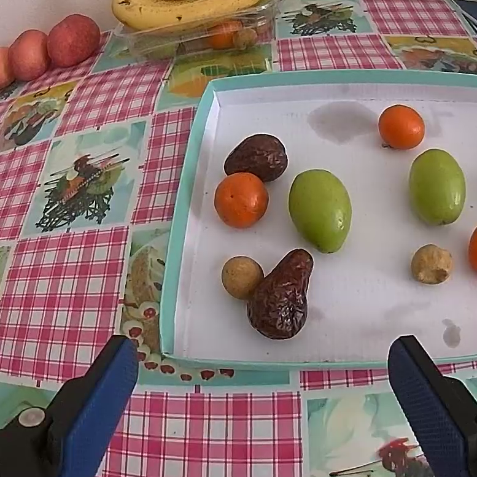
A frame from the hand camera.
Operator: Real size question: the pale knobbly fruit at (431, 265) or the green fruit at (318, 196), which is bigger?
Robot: green fruit
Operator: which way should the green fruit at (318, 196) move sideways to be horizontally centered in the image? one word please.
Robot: left
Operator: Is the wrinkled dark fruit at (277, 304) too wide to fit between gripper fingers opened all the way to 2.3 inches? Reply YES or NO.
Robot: NO
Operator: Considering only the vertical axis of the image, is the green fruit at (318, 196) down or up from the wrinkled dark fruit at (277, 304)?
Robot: up
